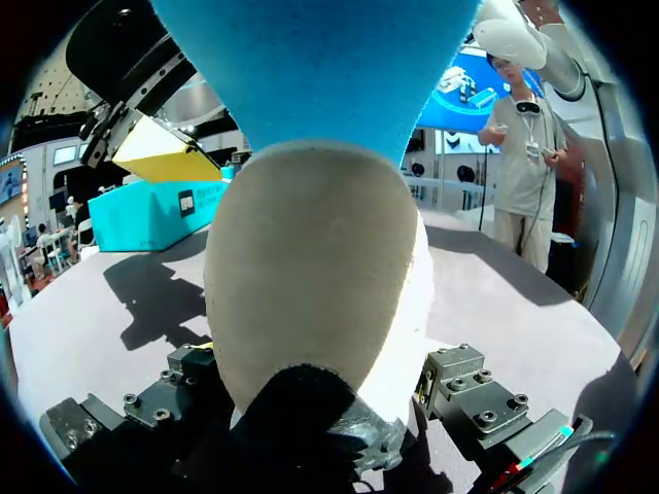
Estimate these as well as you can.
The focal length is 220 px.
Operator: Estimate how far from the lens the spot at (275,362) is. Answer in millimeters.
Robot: I'd estimate 60 mm.
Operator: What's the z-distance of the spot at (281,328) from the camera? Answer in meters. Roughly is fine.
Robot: Estimated at 0.06 m.
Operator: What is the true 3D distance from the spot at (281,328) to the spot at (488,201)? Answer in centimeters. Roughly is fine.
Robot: About 279 cm.
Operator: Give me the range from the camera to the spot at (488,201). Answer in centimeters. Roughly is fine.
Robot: Around 201 cm.
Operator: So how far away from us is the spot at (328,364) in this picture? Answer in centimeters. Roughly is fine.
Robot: The spot at (328,364) sits about 6 cm away.
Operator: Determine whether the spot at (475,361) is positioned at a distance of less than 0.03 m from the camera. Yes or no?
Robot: no
